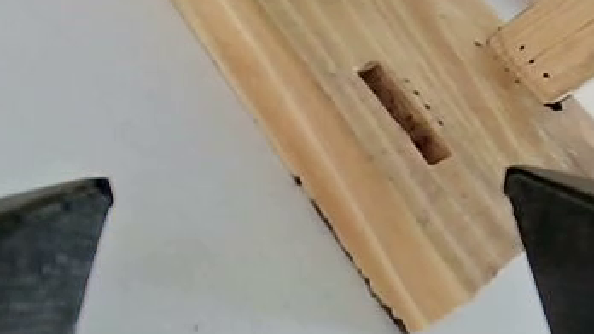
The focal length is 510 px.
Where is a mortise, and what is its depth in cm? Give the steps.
Location: (391, 94)
Opposite edges: (368, 65), (441, 159)
Span in pixels = √((441 − 368)² + (159 − 65)²) = 119 px
Physical span ≈ 4.0 cm
Distance = focal length × physical span / span in pixels = 510 × 4.0 / 119 = 17.1 cm
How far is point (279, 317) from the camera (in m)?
0.124
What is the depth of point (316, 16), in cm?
16.9
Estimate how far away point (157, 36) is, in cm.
16.4
